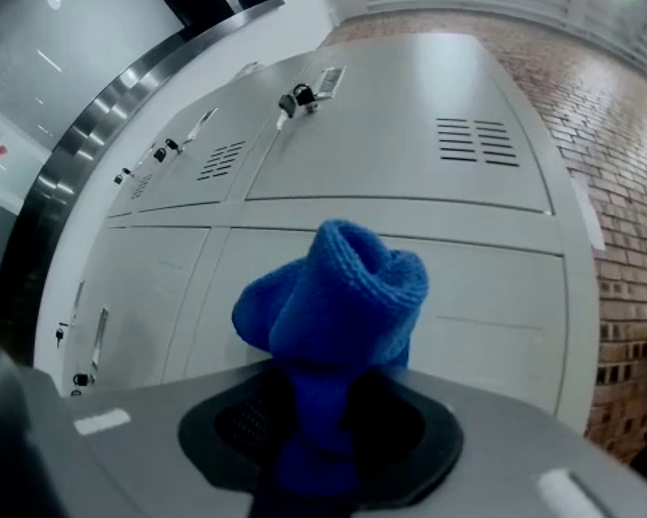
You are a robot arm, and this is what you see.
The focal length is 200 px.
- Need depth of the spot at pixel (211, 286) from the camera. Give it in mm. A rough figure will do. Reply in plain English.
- It's about 162 mm away.
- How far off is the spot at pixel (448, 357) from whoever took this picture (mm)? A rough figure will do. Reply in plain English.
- 92 mm from the camera.
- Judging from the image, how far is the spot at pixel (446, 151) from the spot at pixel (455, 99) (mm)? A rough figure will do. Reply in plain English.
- Around 92 mm, point to point.
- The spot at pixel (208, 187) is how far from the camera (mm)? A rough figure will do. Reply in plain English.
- Estimated at 225 mm.
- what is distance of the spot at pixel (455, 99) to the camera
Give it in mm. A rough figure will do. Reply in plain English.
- It's 156 mm away.
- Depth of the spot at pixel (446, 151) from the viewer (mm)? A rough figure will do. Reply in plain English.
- Somewhere near 138 mm.
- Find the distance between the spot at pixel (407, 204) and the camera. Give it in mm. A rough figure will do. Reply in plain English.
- 132 mm from the camera.
